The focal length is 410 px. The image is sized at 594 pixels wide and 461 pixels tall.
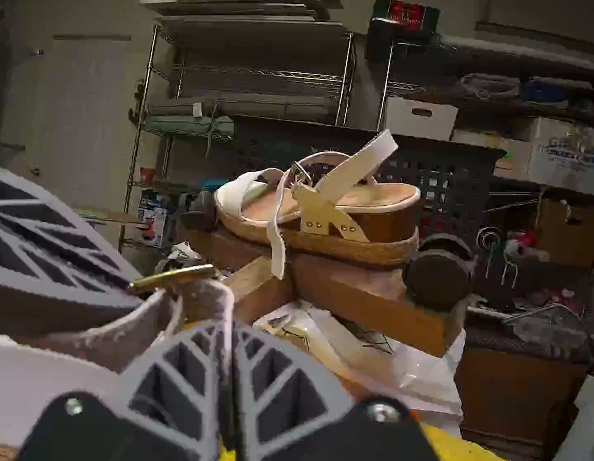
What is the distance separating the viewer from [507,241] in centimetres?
198.7

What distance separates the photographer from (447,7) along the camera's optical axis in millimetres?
2358

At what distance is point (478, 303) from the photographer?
1877 mm

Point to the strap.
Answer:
(193, 302)

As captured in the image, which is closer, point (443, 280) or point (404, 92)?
point (443, 280)

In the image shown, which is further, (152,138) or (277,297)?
(152,138)

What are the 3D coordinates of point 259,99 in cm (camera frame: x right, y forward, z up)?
(-19.9, 230.8, 76.6)

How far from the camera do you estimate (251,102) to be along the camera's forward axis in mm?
2321

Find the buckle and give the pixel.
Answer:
[174,274]

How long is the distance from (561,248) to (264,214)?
1996mm

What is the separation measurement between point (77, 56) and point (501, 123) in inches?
119.02

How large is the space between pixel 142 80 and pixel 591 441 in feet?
10.153

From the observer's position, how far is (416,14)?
1.919 m

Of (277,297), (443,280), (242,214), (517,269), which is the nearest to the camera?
(443,280)

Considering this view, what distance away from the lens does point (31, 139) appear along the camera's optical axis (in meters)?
2.991

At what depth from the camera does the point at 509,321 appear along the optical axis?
163.9cm

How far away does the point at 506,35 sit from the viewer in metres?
2.269

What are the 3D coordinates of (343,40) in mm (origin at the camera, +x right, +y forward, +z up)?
(280, 2223, 1060)

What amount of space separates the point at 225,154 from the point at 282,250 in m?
2.252
